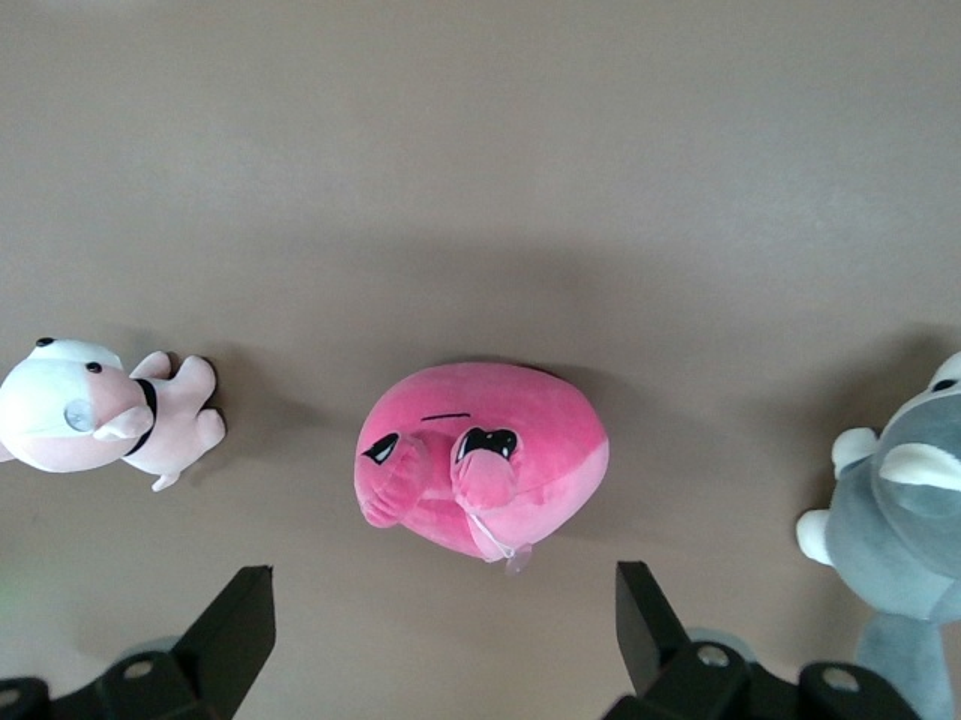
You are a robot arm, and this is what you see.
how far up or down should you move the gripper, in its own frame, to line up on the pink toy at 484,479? Down 2.1 cm.
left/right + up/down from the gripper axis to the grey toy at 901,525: Right 24.7 cm, then down 5.1 cm.
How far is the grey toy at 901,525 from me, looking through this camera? About 32.4 cm.
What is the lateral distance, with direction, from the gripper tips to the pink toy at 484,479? Right 1.2 cm.
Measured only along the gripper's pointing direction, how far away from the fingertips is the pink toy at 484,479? About 15.1 cm.
